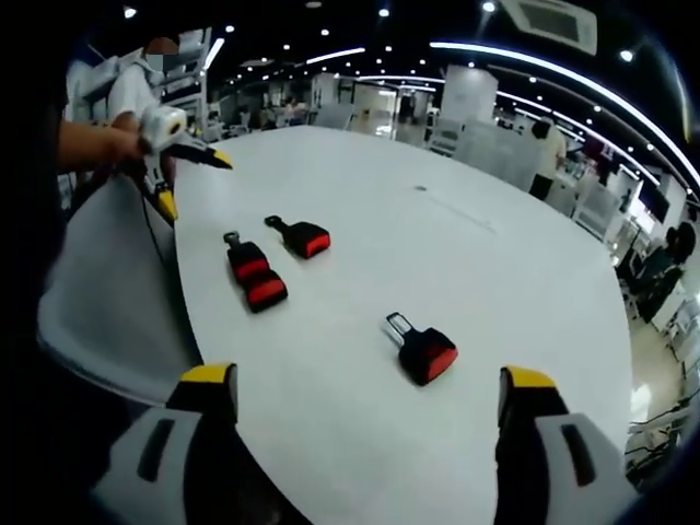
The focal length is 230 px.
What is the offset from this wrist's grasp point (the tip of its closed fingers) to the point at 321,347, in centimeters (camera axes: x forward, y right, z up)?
(11.0, -4.4, -2.2)

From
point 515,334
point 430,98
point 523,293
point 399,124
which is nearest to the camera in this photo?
point 515,334

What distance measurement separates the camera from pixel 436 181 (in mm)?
688

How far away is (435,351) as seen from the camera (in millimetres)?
207

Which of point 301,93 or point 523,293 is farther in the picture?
point 301,93

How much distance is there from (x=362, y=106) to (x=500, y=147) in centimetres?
558.3

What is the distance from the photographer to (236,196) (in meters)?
0.516

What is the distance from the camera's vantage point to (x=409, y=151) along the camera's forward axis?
1.034m

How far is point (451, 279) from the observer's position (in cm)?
33.1

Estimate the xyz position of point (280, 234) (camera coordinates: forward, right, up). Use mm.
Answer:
(390, -137, 60)

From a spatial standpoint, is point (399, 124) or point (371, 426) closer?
point (371, 426)

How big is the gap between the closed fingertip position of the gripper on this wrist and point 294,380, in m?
0.113

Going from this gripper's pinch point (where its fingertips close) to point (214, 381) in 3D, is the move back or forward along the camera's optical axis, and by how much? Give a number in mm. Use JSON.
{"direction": "back", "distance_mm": 62}

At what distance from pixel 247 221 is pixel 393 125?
20.114 feet

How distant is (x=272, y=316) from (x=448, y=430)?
0.231m

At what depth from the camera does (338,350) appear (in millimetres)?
234

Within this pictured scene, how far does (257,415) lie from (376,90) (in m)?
6.707

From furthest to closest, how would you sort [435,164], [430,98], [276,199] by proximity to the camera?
[430,98]
[435,164]
[276,199]

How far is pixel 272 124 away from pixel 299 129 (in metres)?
3.989

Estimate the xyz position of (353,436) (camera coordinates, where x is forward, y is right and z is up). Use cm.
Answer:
(16.5, -0.4, -14.9)

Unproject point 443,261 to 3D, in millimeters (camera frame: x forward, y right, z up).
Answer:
(363, 140, 11)

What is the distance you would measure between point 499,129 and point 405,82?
230.40 inches

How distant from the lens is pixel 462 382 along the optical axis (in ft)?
0.684

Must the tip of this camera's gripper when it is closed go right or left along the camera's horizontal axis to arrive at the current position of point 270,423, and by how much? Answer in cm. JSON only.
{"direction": "left", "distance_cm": 8.4}

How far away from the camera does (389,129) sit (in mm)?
5243

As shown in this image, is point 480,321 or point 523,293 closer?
point 480,321

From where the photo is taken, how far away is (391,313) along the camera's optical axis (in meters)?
0.277
